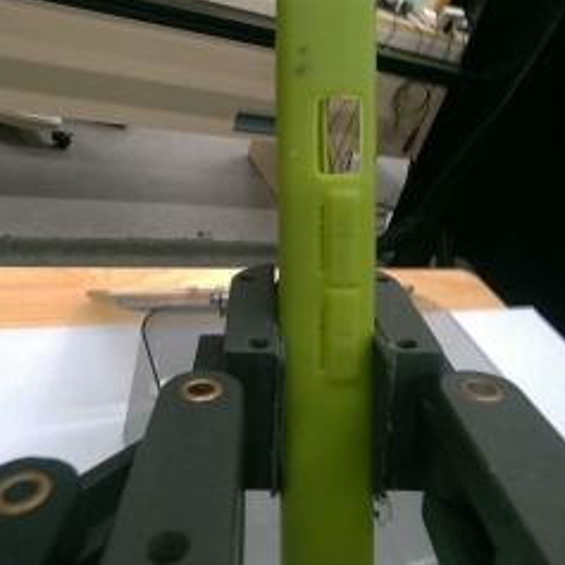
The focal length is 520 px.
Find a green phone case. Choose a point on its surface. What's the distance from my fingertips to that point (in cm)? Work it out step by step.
Where the fingertips would meet: at (302, 313), depth ≈ 11.4 cm
Green phone case: at (325, 289), depth ≈ 8.3 cm
Forward = object depth − fingertip depth = 8.3 − 11.4 = -3.1 cm
Right of the fingertips ≈ 0.1 cm
Down from the fingertips ≈ -0.6 cm
Straight-line distance = √(forward² + right² + down²) = √((-3.1)² + 0.1² + (-0.6)²) = 3.2 cm
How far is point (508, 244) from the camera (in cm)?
157.3
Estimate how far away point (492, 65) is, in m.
1.283
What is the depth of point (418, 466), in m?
0.081
